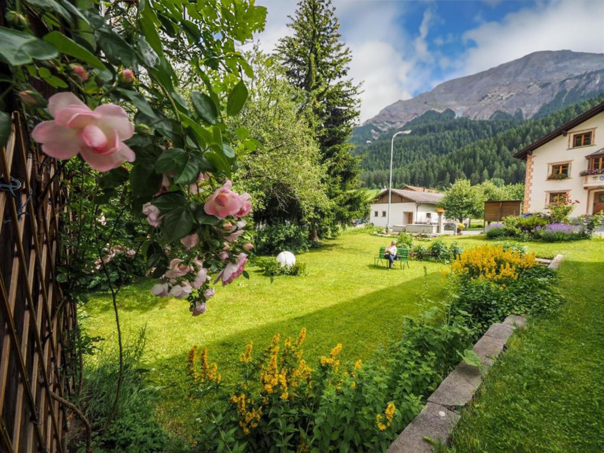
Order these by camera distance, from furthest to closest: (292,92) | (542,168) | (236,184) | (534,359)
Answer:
(542,168) → (292,92) → (236,184) → (534,359)

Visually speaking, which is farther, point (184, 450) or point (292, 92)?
point (292, 92)

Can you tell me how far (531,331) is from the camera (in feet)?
12.4

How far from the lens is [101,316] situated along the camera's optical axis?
18.1ft

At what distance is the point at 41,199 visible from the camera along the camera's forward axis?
1.28 meters

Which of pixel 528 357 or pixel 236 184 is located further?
pixel 236 184

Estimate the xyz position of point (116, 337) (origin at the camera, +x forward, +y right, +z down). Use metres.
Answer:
(4.53, -2.99, 1.79)

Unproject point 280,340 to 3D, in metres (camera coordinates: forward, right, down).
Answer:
(4.70, -0.36, 1.90)

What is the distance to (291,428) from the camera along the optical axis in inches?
77.6

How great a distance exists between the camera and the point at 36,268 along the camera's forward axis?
51.8 inches

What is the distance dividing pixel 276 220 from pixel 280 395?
11.3 m

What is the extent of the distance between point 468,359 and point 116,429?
10.0 ft

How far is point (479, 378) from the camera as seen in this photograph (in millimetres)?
2672

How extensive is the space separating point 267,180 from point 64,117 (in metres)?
9.90

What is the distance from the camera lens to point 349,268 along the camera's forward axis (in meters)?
10.6

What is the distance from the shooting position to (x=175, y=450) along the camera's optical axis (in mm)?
2010

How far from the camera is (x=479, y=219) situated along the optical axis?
150ft

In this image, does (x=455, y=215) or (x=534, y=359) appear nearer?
(x=534, y=359)

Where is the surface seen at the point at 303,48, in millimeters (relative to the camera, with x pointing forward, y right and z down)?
(15320, 74, -9689)

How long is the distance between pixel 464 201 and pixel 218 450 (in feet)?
110

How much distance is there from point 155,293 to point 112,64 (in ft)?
2.76

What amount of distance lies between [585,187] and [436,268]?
1878 centimetres

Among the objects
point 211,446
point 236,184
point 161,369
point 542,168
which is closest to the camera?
point 211,446
